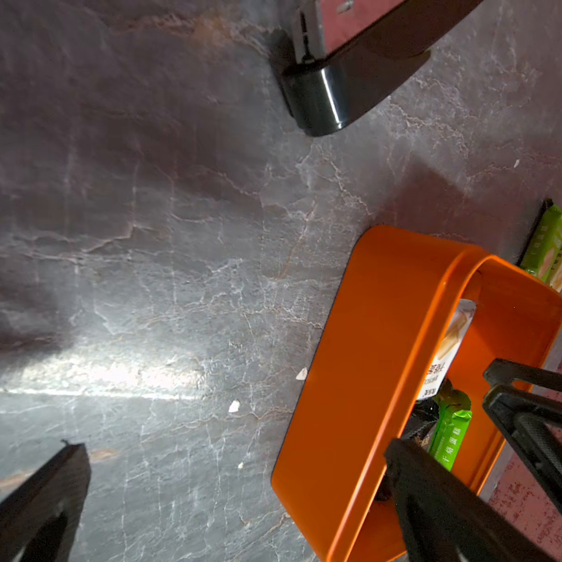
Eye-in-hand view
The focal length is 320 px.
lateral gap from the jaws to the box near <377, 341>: right by 7.1 cm
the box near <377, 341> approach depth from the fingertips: 7.0 cm
